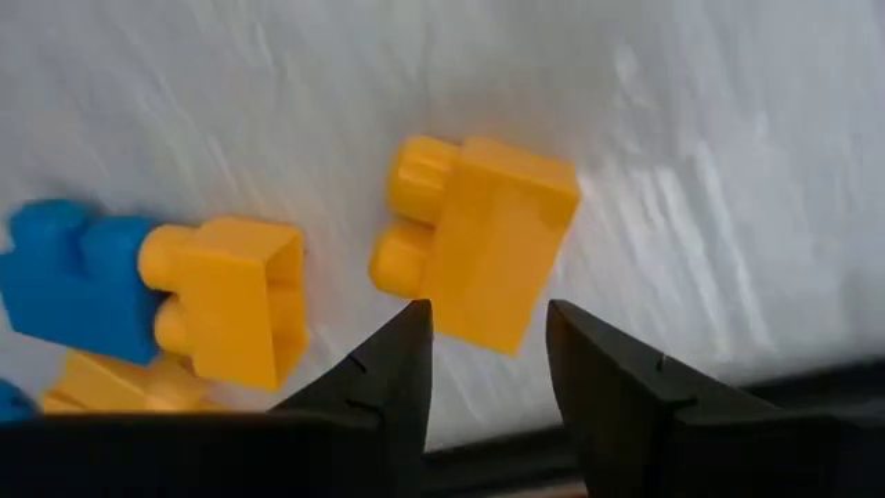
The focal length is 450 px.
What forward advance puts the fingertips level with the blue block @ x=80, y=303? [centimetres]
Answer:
approximately 6.9 cm
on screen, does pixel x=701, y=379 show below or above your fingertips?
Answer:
below
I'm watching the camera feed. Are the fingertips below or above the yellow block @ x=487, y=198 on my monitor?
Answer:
below
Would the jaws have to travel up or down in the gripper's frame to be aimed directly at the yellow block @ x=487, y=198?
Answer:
up
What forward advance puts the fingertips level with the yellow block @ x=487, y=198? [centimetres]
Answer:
approximately 4.0 cm
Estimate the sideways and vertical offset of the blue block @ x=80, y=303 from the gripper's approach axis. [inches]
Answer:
left: 6.3 in / down: 1.2 in
